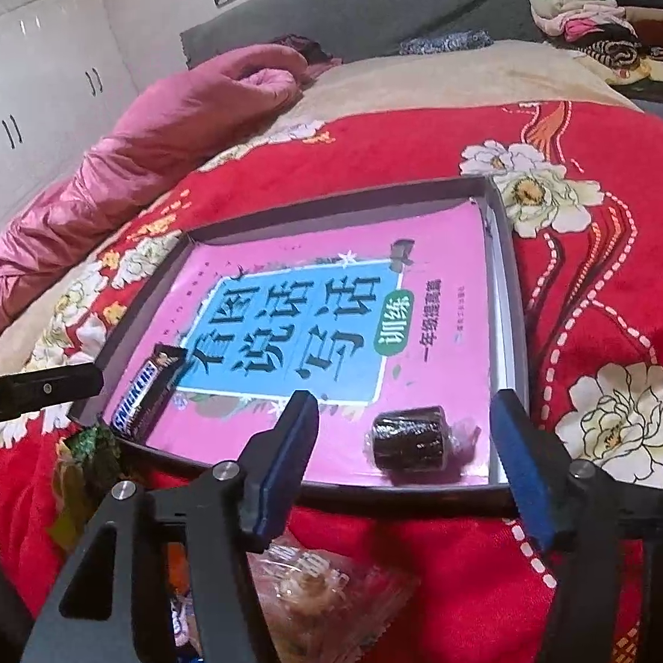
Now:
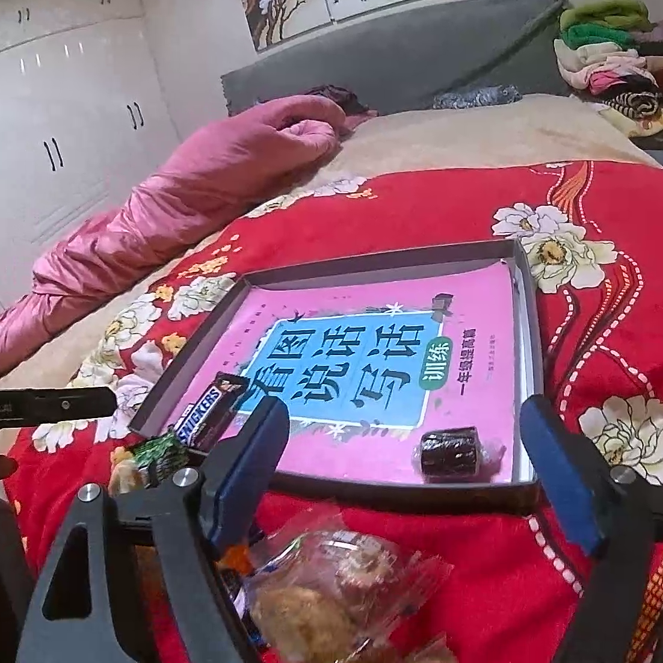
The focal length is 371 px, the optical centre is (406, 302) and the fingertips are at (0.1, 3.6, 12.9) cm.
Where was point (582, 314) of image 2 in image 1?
[567, 263]
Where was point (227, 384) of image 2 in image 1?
[164, 358]
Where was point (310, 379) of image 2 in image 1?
[252, 346]
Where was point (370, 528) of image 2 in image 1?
[319, 534]
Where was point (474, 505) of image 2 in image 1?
[444, 506]
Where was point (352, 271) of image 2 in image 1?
[302, 218]
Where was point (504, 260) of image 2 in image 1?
[474, 199]
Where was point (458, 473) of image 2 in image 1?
[420, 466]
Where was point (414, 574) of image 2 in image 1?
[372, 596]
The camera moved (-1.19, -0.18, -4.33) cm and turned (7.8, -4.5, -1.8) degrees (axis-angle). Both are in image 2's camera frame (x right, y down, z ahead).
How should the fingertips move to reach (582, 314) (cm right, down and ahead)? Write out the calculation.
In image 1: (567, 263)
Lens distortion: too large to triangulate
Estimated depth: about 24.7 cm
Right of the camera: about 12.7 cm
Down from the camera: about 0.9 cm
From the fingertips = (right, down, depth) - fingertips = (12.7, 0.9, 24.7) - (0.1, 3.6, 12.9) = (12.6, -2.7, 11.8) cm
Is that point where the fingertips would close? no
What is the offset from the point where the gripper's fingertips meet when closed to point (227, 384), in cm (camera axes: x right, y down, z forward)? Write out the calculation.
In image 1: (164, 358)
Lens distortion: too large to triangulate
Estimated depth: about 26.9 cm
Right of the camera: about -14.5 cm
Down from the camera: about 6.7 cm
From the fingertips = (right, down, depth) - fingertips = (-14.5, 6.7, 26.9) - (0.1, 3.6, 12.9) = (-14.6, 3.1, 14.0) cm
Is that point where the fingertips would close? no
